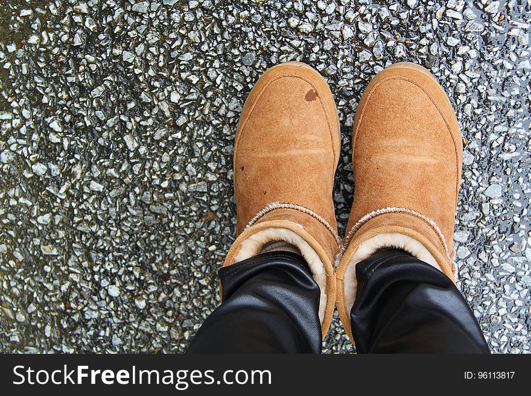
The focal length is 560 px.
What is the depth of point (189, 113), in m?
0.611
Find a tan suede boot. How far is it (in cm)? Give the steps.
Pixel: (401, 175)
Endpoints: (353, 339), (418, 67)
Size in pixels = √((418 - 353)² + (339 - 67)²) = 280 px
True size ≈ 29.1 cm
Distance from the camera = focal length × true size / size in pixels = 560 × 29.1 / 280 = 58.2 cm
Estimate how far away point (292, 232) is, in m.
0.523
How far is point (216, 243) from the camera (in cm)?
63.0
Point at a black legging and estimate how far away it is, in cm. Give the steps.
Pixel: (376, 310)
Endpoints: (214, 310), (470, 310)
Size in pixels = 470 - 214 = 256 px
True size ≈ 21.0 cm
Distance from the camera = focal length × true size / size in pixels = 560 × 21.0 / 256 = 45.9 cm
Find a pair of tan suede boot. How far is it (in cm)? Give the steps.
Pixel: (381, 168)
Endpoints: (236, 182), (460, 166)
Size in pixels = √((460 - 236)² + (182 - 166)²) = 225 px
True size ≈ 23.5 cm
Distance from the camera = focal length × true size / size in pixels = 560 × 23.5 / 225 = 58.5 cm
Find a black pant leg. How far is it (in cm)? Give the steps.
Pixel: (411, 309)
Endpoints: (358, 284), (488, 348)
Size in pixels = √((488 - 358)² + (348 - 284)²) = 145 px
True size ≈ 11.8 cm
Distance from the camera = focal length × true size / size in pixels = 560 × 11.8 / 145 = 45.6 cm
